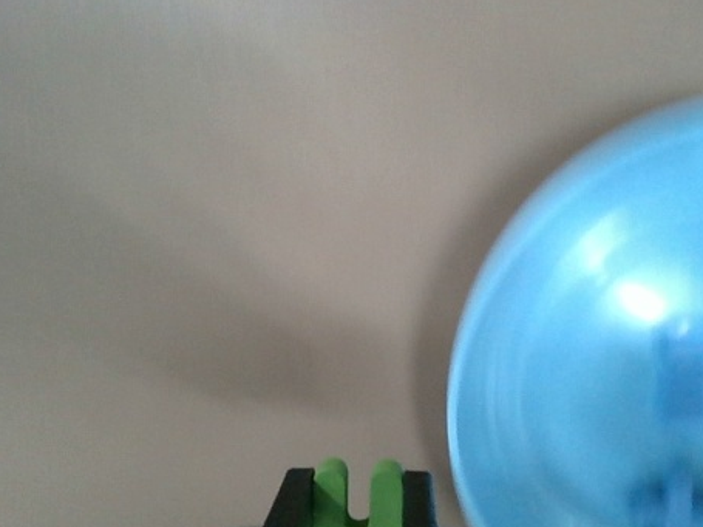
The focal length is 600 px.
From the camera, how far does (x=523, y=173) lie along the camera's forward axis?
0.687 feet

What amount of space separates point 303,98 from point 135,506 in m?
0.166

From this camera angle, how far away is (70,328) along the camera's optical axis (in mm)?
224

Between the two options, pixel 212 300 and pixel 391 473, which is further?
pixel 212 300

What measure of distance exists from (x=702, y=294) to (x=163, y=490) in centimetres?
21.4

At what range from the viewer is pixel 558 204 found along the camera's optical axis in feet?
0.652

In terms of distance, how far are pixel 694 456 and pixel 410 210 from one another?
0.464ft

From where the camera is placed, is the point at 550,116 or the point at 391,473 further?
the point at 550,116

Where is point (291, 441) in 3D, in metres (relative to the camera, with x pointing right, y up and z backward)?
(-0.023, -0.068, -0.226)

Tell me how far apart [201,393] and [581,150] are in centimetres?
16.4

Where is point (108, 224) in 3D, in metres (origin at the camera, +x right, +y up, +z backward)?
(-0.085, 0.013, -0.219)

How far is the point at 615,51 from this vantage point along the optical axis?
0.203m

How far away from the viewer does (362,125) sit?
0.689 ft

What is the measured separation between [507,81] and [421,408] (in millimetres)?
122

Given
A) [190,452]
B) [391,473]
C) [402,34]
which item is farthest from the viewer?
[190,452]

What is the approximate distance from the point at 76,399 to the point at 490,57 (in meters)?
0.194

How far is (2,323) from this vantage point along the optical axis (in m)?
0.225

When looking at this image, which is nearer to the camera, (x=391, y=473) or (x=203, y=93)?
(x=391, y=473)

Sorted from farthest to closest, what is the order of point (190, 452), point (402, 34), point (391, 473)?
point (190, 452)
point (402, 34)
point (391, 473)

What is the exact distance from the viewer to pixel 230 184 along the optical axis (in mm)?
215

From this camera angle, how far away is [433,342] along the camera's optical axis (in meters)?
0.219

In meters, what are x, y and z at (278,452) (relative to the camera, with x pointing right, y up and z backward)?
(-0.027, -0.072, -0.227)

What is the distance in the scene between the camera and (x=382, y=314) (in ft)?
0.716
